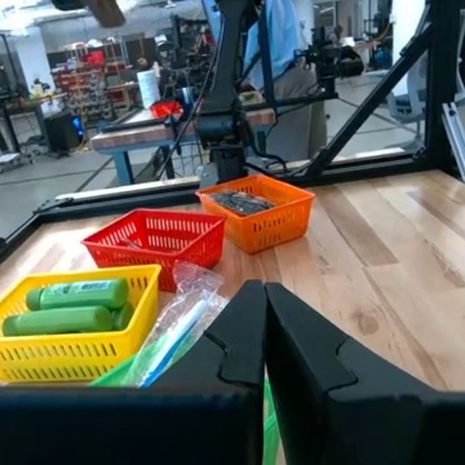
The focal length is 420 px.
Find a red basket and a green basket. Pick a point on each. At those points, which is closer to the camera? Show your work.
Red basket: at (175, 237), depth ~ 56.4 cm
Green basket: at (123, 367), depth ~ 27.8 cm
Comparison: 27.8 < 56.4
Closer to the camera: green basket
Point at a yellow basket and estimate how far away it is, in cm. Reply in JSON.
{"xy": [60, 357], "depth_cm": 34.5}
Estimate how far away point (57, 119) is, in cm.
420.3
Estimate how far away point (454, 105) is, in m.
0.679
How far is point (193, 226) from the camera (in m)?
0.545
